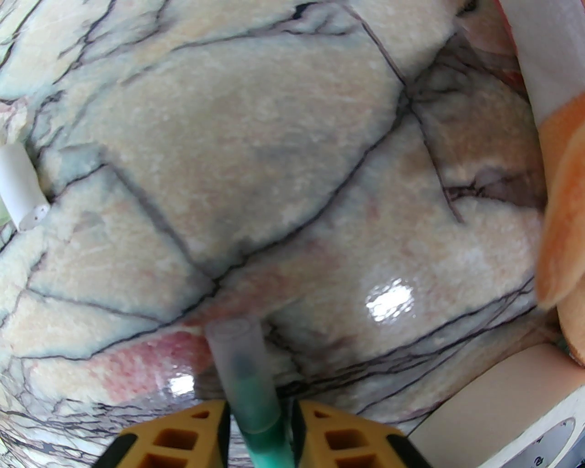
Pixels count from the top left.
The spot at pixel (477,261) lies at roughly 3.0 inches from the camera.
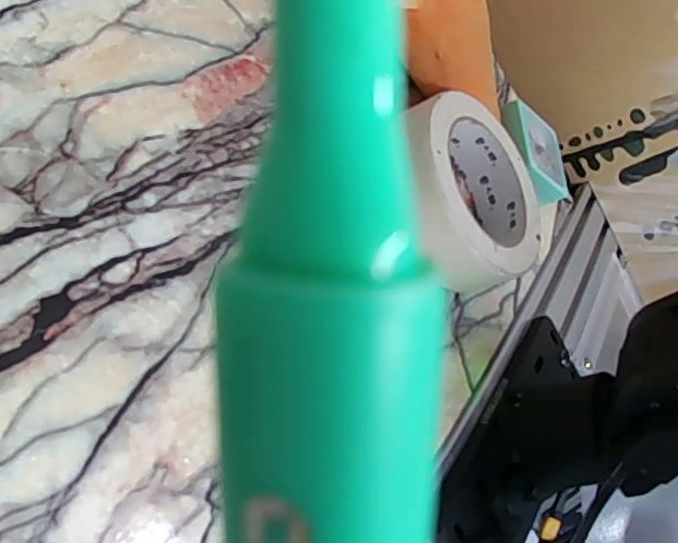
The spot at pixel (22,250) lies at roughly 9.2 inches from the camera.
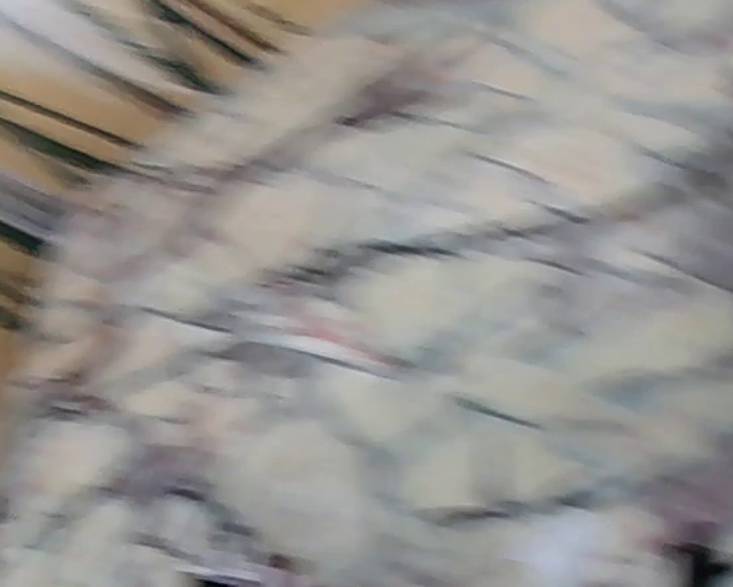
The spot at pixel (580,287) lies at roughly 14.0 inches from the camera.
